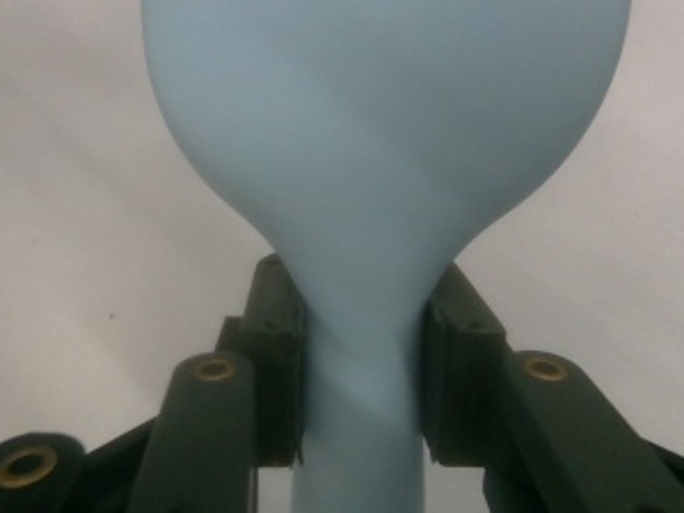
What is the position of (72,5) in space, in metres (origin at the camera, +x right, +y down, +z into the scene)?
(-0.154, -0.143, 0.271)

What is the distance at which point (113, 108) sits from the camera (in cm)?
23.4

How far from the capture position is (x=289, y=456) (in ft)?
0.254

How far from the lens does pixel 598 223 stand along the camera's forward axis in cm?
21.5

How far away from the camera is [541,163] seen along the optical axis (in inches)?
3.20

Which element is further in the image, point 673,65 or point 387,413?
point 673,65

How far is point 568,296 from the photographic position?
0.198m

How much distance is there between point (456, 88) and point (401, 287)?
33 mm

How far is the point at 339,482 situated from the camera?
84 millimetres

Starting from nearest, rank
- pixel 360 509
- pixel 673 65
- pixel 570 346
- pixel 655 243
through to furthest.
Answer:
1. pixel 360 509
2. pixel 570 346
3. pixel 655 243
4. pixel 673 65

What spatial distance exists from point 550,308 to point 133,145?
7.55 inches

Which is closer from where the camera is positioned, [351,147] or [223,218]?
[351,147]

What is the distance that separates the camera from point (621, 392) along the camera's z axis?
180 millimetres

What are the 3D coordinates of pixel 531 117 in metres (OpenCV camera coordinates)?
(0.028, -0.021, 0.077)

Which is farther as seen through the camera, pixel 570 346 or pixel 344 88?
pixel 570 346

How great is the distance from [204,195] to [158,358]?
0.240ft

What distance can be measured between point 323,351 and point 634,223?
184 mm

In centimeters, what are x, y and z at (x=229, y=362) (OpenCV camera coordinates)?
(-1.6, 1.5, 7.1)

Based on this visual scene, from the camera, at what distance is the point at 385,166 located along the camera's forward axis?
7.7cm

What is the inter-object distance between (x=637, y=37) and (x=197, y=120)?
0.285 m

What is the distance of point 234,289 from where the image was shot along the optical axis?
0.627 feet

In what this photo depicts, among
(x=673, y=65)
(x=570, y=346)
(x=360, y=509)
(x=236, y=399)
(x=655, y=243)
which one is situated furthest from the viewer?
(x=673, y=65)

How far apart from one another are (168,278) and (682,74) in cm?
27.1
